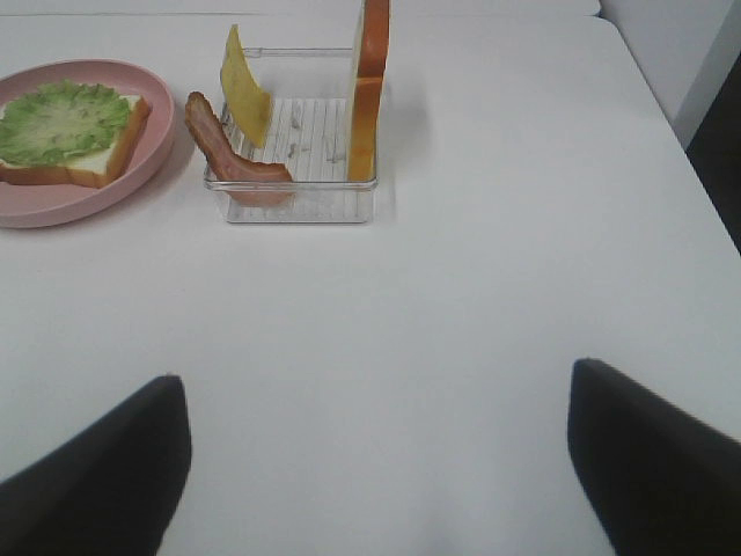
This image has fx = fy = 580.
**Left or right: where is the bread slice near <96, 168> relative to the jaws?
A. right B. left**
B

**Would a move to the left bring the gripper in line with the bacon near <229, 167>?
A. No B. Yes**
B

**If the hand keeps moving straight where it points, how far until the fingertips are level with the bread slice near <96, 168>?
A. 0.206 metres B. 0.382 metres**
B

